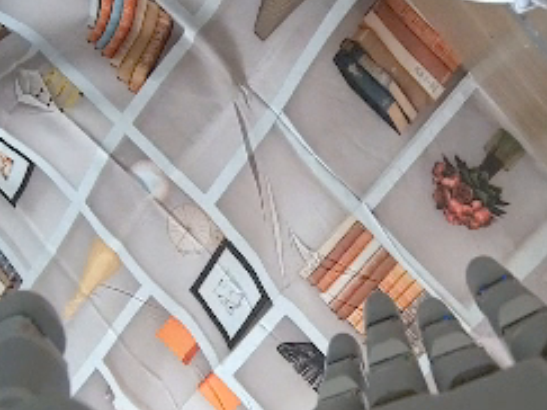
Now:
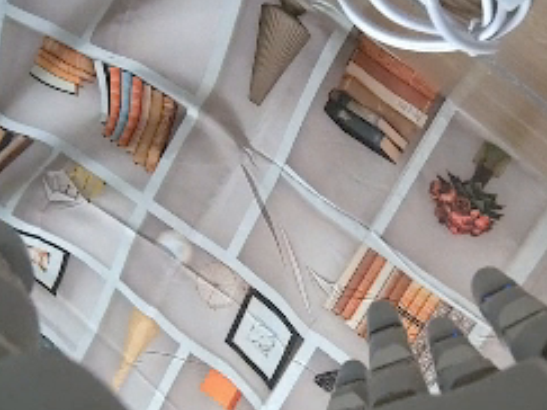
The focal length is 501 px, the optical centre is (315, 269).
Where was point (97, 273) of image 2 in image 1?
[63, 192]
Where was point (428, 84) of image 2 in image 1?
[452, 53]
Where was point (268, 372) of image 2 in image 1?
[231, 331]
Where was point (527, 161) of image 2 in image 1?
[542, 158]
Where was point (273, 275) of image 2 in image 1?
[251, 230]
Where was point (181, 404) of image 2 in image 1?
[134, 347]
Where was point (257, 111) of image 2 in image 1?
[260, 47]
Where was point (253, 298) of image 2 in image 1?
[225, 250]
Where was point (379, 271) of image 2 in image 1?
[364, 247]
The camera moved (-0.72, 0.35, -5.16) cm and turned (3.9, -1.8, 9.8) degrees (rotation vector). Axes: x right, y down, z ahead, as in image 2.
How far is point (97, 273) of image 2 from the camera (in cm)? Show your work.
Match in image 1: (63, 192)
Lens distortion: small, but non-square pixels can throw off triangulation
Estimated depth: about 80.3 cm
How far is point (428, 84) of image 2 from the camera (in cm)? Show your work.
Match in image 1: (452, 53)
Lens distortion: small, but non-square pixels can throw off triangulation
Estimated depth: about 63.7 cm
